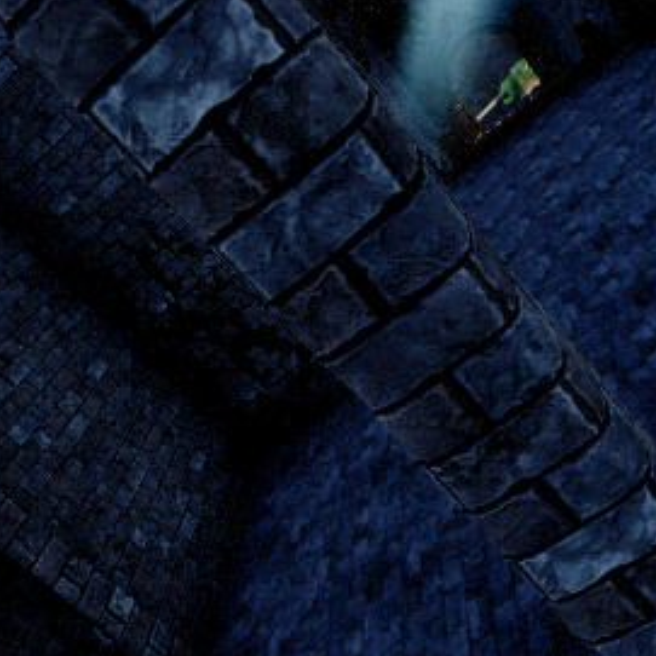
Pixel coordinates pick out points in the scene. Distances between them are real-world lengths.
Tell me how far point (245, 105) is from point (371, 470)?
20.9 feet

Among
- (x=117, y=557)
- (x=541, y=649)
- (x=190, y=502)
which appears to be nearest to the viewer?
(x=541, y=649)

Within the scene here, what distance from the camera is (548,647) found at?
445 centimetres

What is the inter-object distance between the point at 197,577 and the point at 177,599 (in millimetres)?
426

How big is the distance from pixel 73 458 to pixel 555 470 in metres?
6.40

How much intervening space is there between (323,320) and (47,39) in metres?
0.86

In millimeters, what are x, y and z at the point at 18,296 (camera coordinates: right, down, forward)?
(-3223, -335, 8450)

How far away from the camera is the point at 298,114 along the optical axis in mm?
1709

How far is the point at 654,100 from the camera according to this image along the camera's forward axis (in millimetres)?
10103

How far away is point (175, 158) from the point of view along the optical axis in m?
1.77

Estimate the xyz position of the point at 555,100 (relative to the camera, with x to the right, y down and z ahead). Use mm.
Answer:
(4112, -4077, 13578)

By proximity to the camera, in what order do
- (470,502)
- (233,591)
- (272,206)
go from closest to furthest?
(272,206) < (470,502) < (233,591)

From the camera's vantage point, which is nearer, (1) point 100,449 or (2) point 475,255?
(2) point 475,255

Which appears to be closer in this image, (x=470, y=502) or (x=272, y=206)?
(x=272, y=206)

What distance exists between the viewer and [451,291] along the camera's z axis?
6.08ft

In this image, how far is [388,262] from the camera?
6.00ft

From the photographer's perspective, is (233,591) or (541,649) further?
(233,591)

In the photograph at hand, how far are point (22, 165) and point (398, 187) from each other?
8.09m

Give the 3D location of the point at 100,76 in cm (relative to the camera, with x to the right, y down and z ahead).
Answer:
(-48, -54, 171)

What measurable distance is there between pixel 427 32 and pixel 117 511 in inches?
829

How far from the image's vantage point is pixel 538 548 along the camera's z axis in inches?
84.1

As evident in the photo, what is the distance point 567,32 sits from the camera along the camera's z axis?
21.2 m

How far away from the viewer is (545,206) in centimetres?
994
